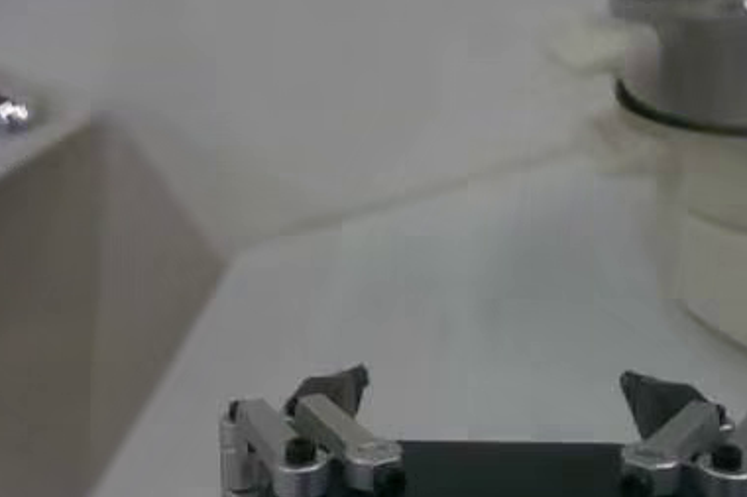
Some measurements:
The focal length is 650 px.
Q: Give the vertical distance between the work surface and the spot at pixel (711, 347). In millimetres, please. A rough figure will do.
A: approx. 0 mm
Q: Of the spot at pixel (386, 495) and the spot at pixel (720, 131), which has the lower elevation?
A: the spot at pixel (720, 131)
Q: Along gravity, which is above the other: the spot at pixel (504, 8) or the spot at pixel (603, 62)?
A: the spot at pixel (603, 62)
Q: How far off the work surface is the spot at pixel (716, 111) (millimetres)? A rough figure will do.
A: approx. 160 mm
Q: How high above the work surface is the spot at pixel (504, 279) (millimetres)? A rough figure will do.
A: approx. 0 mm
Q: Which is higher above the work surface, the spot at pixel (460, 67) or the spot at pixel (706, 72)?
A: the spot at pixel (706, 72)
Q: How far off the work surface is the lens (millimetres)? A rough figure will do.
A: approx. 289 mm
